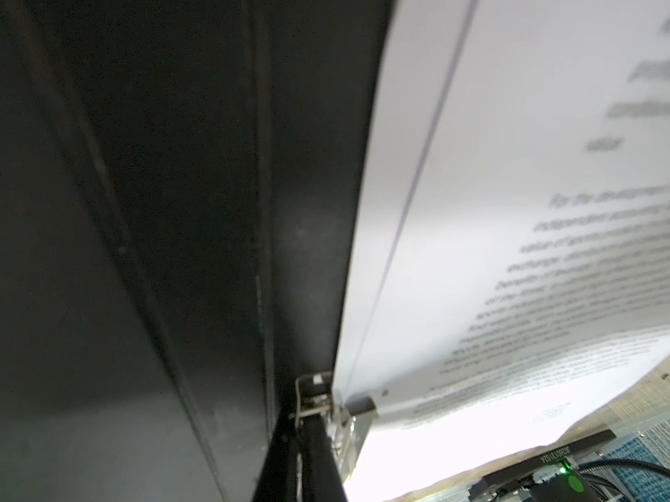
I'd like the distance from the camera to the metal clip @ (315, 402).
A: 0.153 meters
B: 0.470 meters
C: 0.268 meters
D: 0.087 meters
D
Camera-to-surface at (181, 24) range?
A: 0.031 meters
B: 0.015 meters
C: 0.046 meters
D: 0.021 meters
A
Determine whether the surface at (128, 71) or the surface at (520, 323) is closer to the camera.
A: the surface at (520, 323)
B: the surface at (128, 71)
B
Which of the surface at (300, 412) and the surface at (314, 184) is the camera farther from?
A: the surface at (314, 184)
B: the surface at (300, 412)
B
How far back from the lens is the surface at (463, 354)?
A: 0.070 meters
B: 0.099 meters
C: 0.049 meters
B
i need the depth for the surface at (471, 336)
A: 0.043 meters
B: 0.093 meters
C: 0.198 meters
B
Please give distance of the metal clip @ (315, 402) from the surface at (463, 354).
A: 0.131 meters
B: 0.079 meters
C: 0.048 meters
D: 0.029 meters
C
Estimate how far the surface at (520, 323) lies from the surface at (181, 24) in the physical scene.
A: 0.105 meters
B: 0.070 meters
A
